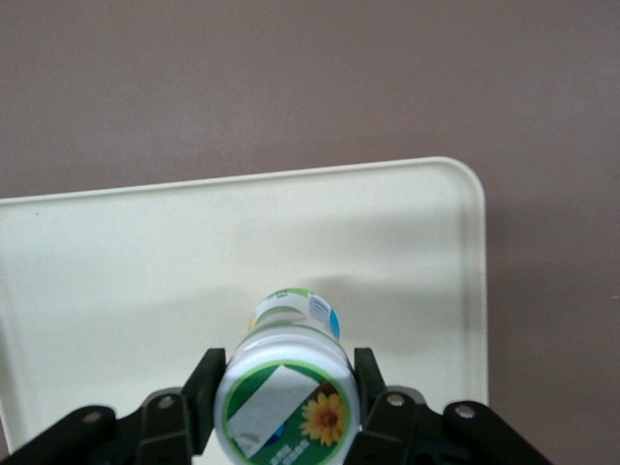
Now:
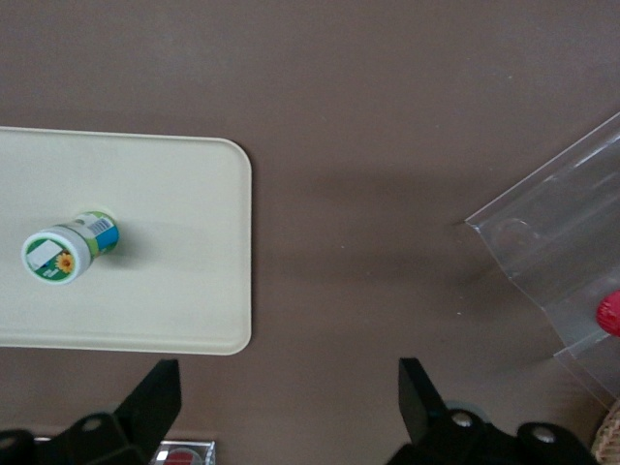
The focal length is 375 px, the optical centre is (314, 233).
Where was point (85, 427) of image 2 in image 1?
on the gripper
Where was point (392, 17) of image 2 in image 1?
out of view
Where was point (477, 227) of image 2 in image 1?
out of view
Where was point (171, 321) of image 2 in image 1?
hidden
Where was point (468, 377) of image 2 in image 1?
out of view
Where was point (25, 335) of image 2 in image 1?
out of view
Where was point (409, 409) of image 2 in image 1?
on the gripper
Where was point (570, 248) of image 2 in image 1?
out of view
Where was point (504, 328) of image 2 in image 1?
out of view
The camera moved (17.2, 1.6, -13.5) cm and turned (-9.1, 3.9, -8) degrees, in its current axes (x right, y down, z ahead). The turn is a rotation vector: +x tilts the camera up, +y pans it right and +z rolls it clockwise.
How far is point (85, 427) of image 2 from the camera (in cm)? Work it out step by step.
Match in image 1: it moves with the camera, so can't triangulate
Estimated depth ≈ 9.4 cm
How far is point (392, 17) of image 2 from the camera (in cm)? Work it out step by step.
Match in image 1: out of view, so can't triangulate
Estimated depth ≈ 36.6 cm
